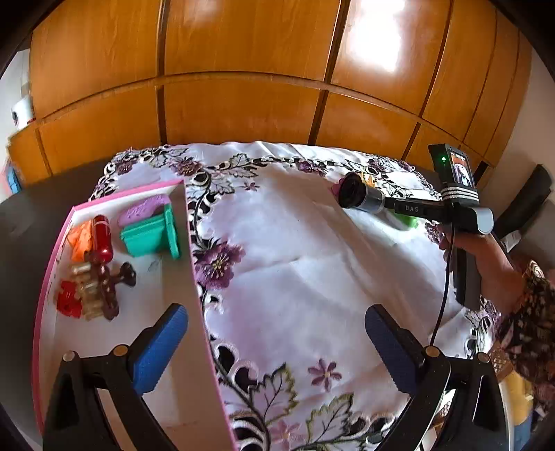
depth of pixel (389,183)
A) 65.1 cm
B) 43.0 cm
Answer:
B
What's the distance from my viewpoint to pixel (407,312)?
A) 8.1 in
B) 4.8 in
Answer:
A
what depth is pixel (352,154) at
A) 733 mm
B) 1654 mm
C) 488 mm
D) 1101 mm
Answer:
C
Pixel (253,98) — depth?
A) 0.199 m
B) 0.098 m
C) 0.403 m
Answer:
C
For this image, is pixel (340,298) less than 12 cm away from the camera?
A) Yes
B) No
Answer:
B
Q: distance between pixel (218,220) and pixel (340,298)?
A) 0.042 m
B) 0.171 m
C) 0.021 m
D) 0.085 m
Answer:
B
